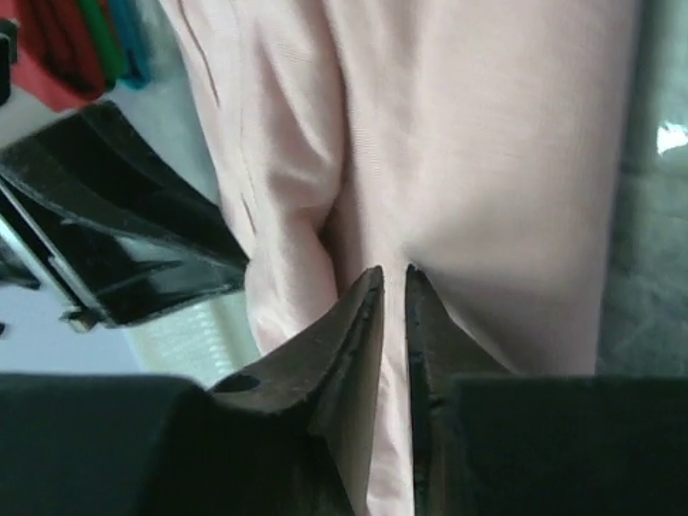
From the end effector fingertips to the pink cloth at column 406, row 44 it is 6.3 centimeters.
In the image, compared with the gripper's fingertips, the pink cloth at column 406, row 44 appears higher.
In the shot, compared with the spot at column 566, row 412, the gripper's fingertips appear higher.
